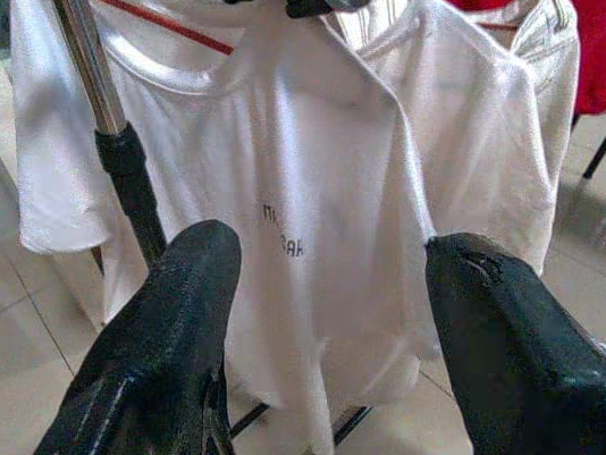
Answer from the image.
The estimated depth of point [93, 200] from the camera is 17.3 inches.
The distance from the camera to point [485, 104] is 15.2 inches.
Point [207, 112] lies at roughly 14.4 inches from the camera.
Of point [171, 329] and point [471, 192], the more remote from the camera is point [471, 192].
